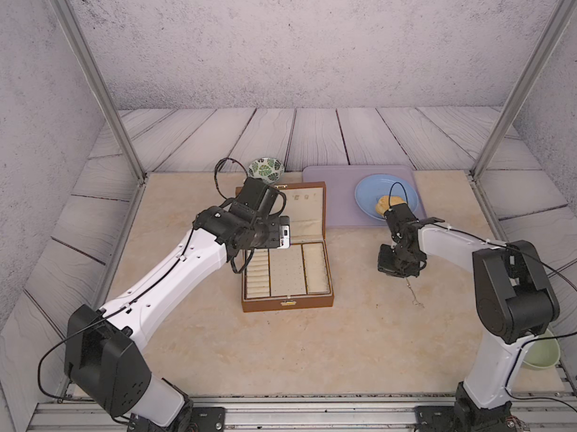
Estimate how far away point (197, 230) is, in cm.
54.5
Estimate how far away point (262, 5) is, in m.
0.864
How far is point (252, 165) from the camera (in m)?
1.204
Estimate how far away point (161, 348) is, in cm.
86.0
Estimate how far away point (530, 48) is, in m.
0.940
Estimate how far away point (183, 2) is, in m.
0.856
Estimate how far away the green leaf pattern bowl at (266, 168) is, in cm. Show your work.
Edges: (250, 161), (282, 174)
Physical size ≈ 11.7 cm
Size in the image = √((282 - 250)² + (174 - 161)²) = 35 px
Focal length ≈ 360 px
Depth = focal length · physical size / size in the image = 360 · 11.7 / 35 = 120.3 cm
